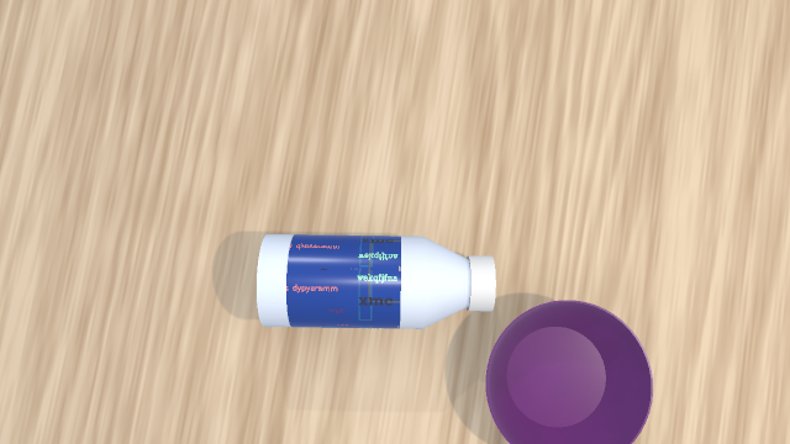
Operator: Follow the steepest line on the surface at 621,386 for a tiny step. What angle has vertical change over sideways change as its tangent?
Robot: About 58°
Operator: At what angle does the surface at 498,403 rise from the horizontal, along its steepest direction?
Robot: About 61°
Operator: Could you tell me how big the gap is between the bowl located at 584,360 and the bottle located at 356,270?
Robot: About 11 millimeters
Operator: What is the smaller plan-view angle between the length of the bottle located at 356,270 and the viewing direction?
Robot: About 90°
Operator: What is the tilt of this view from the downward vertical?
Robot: About 5°
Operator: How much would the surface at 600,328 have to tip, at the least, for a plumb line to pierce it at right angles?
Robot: About 59°
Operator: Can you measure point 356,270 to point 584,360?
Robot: About 145 millimeters
